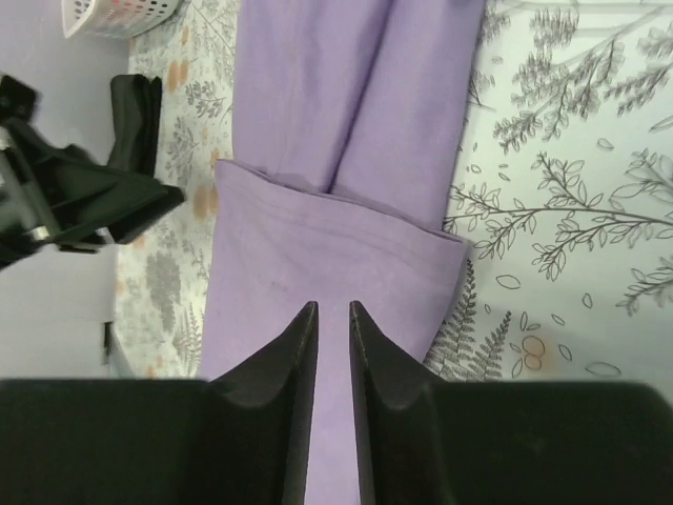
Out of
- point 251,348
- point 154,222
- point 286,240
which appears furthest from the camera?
point 154,222

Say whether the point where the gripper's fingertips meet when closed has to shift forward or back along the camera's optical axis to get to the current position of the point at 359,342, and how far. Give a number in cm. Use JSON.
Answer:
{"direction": "back", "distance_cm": 4.6}

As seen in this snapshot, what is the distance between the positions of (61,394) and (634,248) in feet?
0.517

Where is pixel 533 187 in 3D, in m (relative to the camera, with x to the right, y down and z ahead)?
(0.076, -0.027, 0.160)

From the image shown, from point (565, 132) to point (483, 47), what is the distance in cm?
5.5

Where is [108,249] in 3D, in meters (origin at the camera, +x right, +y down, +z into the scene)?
(-0.428, -0.014, 0.770)

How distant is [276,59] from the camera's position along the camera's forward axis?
1.006 feet

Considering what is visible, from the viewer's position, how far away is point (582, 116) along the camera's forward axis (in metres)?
0.146

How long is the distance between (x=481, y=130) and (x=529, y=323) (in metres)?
0.083

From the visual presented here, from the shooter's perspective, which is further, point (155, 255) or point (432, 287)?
point (155, 255)

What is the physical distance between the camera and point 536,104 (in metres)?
0.158

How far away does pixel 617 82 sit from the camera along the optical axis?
0.137 m

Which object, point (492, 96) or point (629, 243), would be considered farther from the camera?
point (492, 96)

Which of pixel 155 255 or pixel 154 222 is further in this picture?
pixel 155 255

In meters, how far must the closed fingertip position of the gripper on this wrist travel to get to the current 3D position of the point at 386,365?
0.064

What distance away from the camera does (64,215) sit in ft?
1.001

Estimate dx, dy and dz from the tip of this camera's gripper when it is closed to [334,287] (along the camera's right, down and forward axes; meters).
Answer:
(0.000, 0.000, 0.107)

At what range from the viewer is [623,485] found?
29mm

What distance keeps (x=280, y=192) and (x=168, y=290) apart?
28.4cm

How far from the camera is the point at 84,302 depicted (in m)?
0.779

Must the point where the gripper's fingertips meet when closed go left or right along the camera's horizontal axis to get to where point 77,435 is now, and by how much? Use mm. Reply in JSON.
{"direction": "left", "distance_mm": 19}

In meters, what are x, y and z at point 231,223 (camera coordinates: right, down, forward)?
(-0.093, -0.030, 0.368)

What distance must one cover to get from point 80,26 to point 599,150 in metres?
0.583

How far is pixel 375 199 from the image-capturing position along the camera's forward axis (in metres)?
0.227

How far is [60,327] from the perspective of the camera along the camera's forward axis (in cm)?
76.9

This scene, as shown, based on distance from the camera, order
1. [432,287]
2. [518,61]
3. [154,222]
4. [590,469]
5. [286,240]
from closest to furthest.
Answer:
[590,469] < [518,61] < [432,287] < [286,240] < [154,222]
